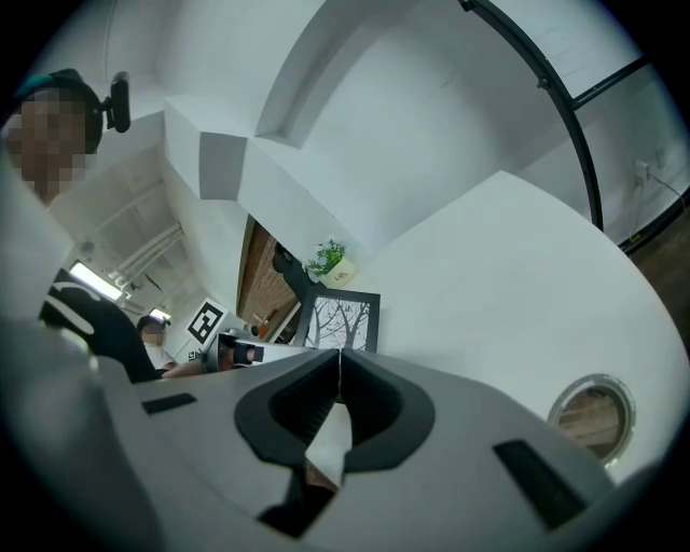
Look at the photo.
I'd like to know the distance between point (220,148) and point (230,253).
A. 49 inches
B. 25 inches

A.

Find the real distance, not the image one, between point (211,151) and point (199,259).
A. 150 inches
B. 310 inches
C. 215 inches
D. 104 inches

D.

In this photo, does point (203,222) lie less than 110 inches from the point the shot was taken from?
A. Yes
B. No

A.

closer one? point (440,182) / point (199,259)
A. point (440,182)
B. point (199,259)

A.

